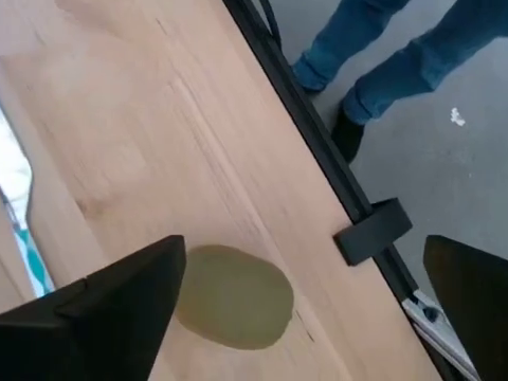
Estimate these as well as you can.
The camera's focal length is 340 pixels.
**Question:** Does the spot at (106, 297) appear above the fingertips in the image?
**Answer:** no

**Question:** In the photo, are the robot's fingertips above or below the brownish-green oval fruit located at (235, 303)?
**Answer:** above

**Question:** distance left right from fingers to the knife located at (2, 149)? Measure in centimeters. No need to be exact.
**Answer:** 17 centimeters left

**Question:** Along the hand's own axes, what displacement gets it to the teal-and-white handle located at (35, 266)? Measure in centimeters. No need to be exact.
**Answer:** 14 centimeters left, 4 centimeters down, 6 centimeters forward

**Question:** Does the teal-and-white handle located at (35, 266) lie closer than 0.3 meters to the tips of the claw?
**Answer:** yes

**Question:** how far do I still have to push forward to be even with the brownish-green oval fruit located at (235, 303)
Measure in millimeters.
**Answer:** 42 millimeters

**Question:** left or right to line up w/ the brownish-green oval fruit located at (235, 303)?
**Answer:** left

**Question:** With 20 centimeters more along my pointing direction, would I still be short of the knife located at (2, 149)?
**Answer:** no

